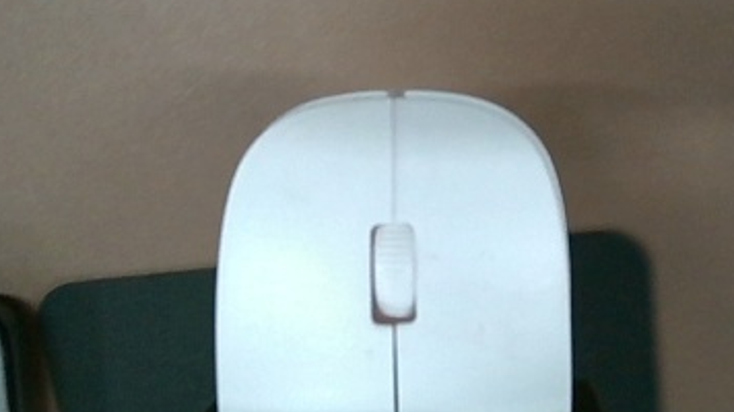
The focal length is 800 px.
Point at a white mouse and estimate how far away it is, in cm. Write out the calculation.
Position in the image: (394, 270)
Edges: (217, 360), (570, 360)
Size in the image = 570 − 217 = 353 px
True size ≈ 5.5 cm
Depth = focal length × true size / size in the image = 800 × 5.5 / 353 = 12.5 cm
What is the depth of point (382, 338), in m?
0.12
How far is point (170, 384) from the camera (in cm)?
21.7
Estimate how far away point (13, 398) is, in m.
0.21
